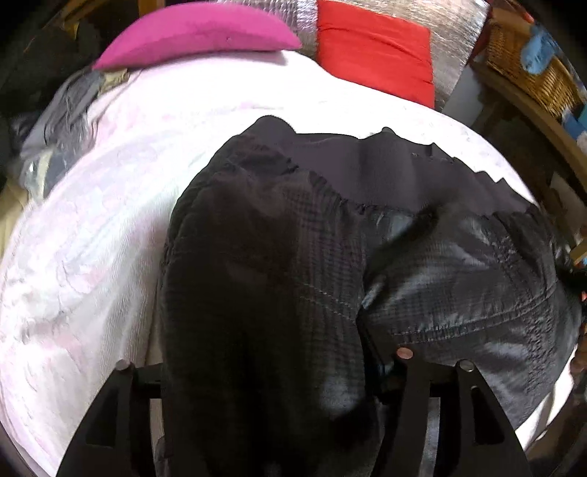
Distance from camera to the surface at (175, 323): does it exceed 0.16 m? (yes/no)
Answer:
no
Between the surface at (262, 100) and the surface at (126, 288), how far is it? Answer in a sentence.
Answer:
Going straight from the surface at (126, 288) to the surface at (262, 100) covers 0.336 m.
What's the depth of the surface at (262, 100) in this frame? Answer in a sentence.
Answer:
The camera is separated from the surface at (262, 100) by 0.310 m.
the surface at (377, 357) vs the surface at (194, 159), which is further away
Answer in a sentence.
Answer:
Of the two, the surface at (377, 357) and the surface at (194, 159), the farther is the surface at (194, 159).
